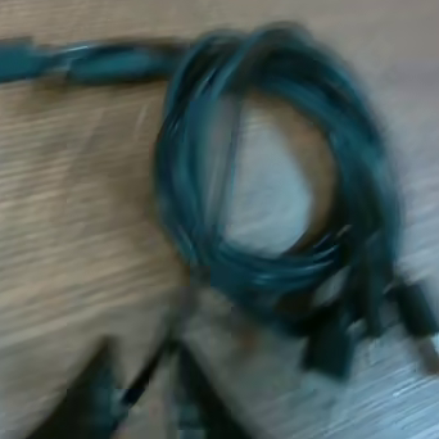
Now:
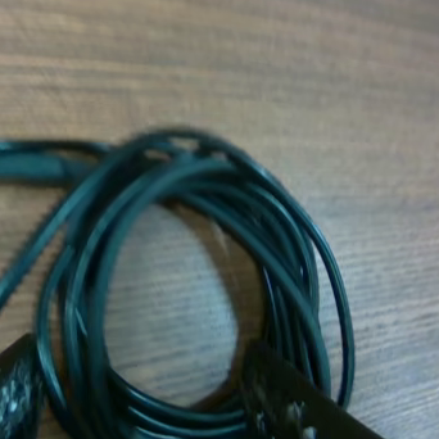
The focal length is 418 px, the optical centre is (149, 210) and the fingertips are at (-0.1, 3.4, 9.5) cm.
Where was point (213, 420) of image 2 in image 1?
[302, 260]
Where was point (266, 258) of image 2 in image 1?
[332, 123]
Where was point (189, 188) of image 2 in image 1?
[262, 66]
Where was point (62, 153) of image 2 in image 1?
[147, 50]
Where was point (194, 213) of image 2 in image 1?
[266, 94]
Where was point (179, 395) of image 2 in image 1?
[270, 246]
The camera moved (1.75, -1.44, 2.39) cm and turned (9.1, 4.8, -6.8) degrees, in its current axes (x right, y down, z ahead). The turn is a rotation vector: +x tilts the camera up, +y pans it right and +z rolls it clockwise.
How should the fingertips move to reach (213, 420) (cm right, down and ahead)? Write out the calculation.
Match in image 1: (302, 260)
Lens distortion: small
Without the rotation = (302, 260) rotated by (-9.1, -4.8, 6.8) degrees = (257, 343)
Disparity in y = 343 - 420 = -77 px
Pixels from centre = 343 - 210 = 133 px
Depth = (focal length * move down - pixels from centre * move ahead) / disparity = (418 * (-1.44) - 133 * 2.39) / (-77) = (-601.92 - 317.87) / (-77) = -919.79 / (-77) = 11.9 cm
Right of the camera = (x - centre x) * depth / focal length = (213 - 149) * 11.9 / 418 = 1.8 cm
Down from the camera = (y - centre y) * depth / focal length = (420 - 210) * 11.9 / 418 = 6.0 cm
Offset = (right, down, depth) - fingertips = (1.8, 6.0, 11.9) - (-0.1, 3.4, 9.5) = (1.9, 2.6, 2.4) cm
Would closing now pinch that exact spot? no
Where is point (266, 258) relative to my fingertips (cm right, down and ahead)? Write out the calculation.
Match in image 1: (332, 123)
Lens distortion: small
Without the rotation = (332, 123) rotated by (-9.1, -4.8, 6.8) degrees = (294, 211)
Disparity in y = 211 - 258 = -47 px
Pixels from centre = 211 - 210 = 1 px
Depth = (focal length * move down - pixels from centre * move ahead) / disparity = (418 * (-1.44) - 1 * 2.39) / (-47) = (-601.92 - 2.39) / (-47) = -604.31 / (-47) = 12.9 cm
Right of the camera = (x - centre x) * depth / focal length = (266 - 149) * 12.9 / 418 = 3.6 cm
Down from the camera = (y - centre y) * depth / focal length = (258 - 210) * 12.9 / 418 = 1.5 cm
Offset = (right, down, depth) - fingertips = (3.6, 1.5, 12.9) - (-0.1, 3.4, 9.5) = (3.7, -1.9, 3.4) cm
Would closing now pinch that exact spot? no
